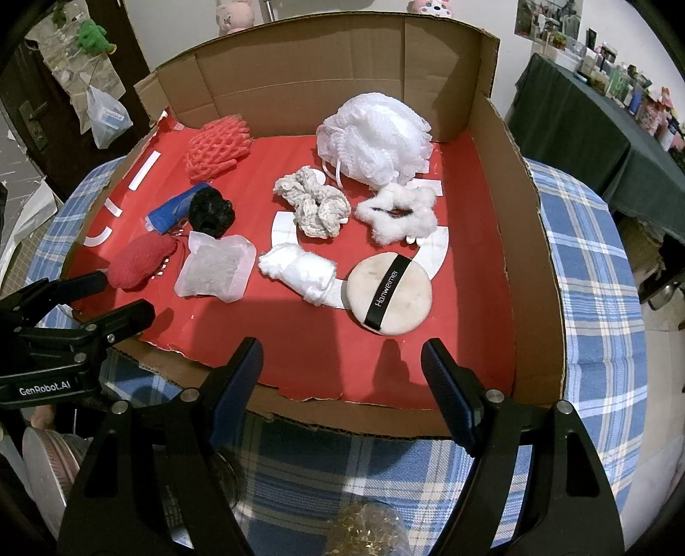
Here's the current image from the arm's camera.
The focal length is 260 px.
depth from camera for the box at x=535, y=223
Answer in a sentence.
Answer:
The range from the camera to the box at x=535, y=223 is 105 millimeters.
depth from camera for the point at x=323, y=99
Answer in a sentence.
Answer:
The range from the camera to the point at x=323, y=99 is 227 millimeters.
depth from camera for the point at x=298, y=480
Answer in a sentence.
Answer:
The range from the camera to the point at x=298, y=480 is 121 millimeters.
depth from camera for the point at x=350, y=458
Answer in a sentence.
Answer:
The range from the camera to the point at x=350, y=458 is 126 millimeters.
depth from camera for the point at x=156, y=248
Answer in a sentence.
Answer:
The range from the camera to the point at x=156, y=248 is 187 millimeters.
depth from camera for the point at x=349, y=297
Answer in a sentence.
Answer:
The range from the camera to the point at x=349, y=297 is 159 millimeters.
